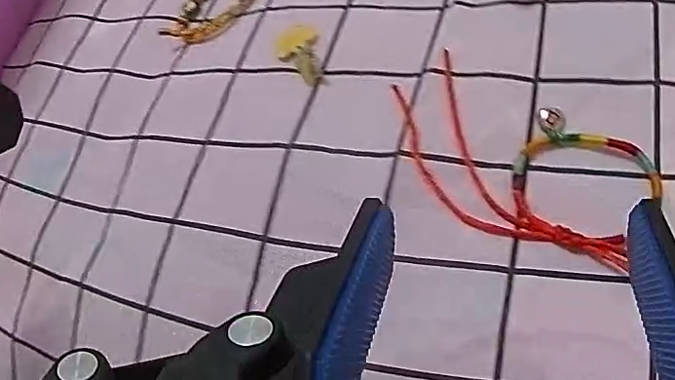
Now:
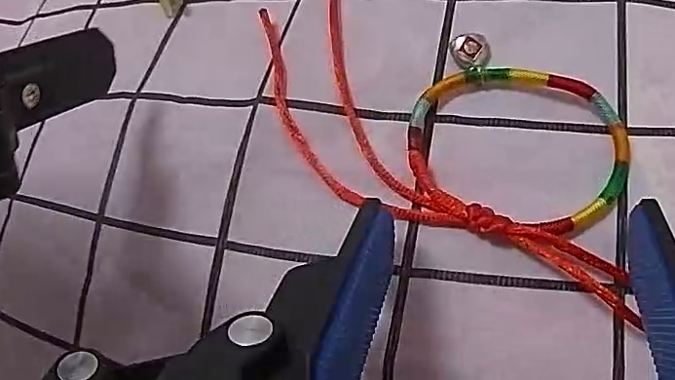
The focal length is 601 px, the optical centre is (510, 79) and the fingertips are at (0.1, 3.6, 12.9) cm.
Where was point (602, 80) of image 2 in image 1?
[643, 141]
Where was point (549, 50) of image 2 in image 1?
[607, 120]
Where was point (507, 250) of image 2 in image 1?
[580, 257]
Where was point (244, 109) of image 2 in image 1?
[387, 159]
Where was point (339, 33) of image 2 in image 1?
[455, 105]
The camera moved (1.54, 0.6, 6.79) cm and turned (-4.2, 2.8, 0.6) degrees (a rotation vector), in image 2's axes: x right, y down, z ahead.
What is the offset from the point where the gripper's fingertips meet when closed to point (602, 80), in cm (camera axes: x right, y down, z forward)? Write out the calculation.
In image 1: (643, 141)
Lens distortion: too large to triangulate
Depth by eye ≈ 15.0 cm
Right of the camera = (x - centre x) · depth / focal length = (602 - 510) · 15.0 / 601 = 2.3 cm
Down from the camera = (y - centre y) · depth / focal length = (80 - 79) · 15.0 / 601 = 0.0 cm
Offset = (right, down, depth) - fingertips = (2.3, 0.0, 15.0) - (0.1, 3.6, 12.9) = (2.2, -3.6, 2.1) cm
Between the fingers? no
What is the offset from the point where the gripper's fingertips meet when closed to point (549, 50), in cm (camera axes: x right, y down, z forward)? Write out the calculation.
In image 1: (607, 120)
Lens distortion: too large to triangulate
Depth by eye ≈ 15.5 cm
Right of the camera = (x - centre x) · depth / focal length = (549 - 510) · 15.5 / 601 = 1.0 cm
Down from the camera = (y - centre y) · depth / focal length = (50 - 79) · 15.5 / 601 = -0.7 cm
Offset = (right, down, depth) - fingertips = (1.0, -0.7, 15.5) - (0.1, 3.6, 12.9) = (0.9, -4.3, 2.6) cm
Between the fingers? no
